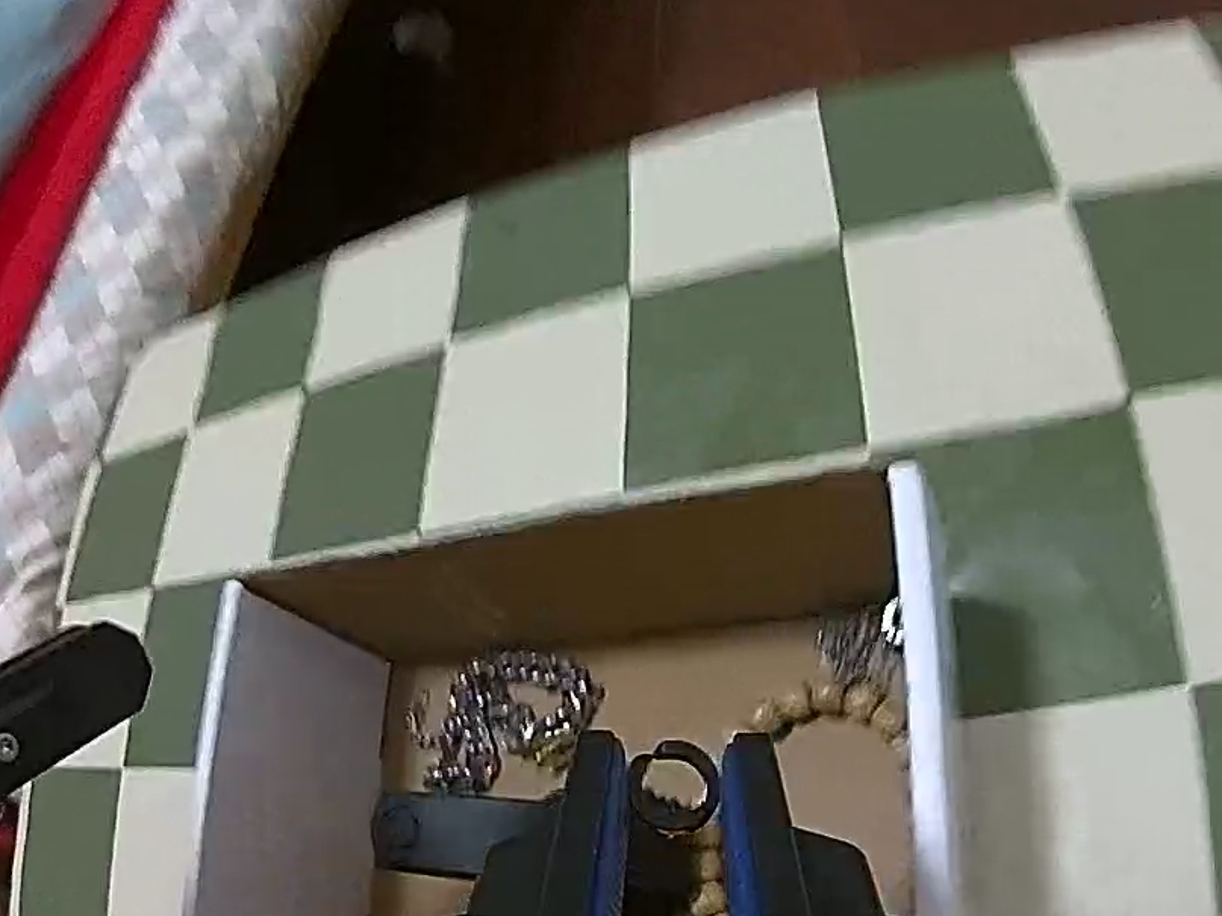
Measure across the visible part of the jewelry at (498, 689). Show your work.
Physical size ≈ 3.3 cm
Edges: (487, 653), (519, 756)
Apparent size = √((519 - 487)² + (756 - 653)²) = 108 px
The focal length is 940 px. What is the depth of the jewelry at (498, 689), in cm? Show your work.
Depth = focal length × physical size / apparent size = 940 × 3.3 / 108 = 28.7 cm
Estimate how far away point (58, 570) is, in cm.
43.5
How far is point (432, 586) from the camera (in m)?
0.235
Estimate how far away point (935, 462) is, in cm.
25.1
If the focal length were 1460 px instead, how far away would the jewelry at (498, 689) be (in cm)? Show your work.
Depth = focal length × physical size / apparent size = 1460 × 3.3 / 108 = 44.6 cm
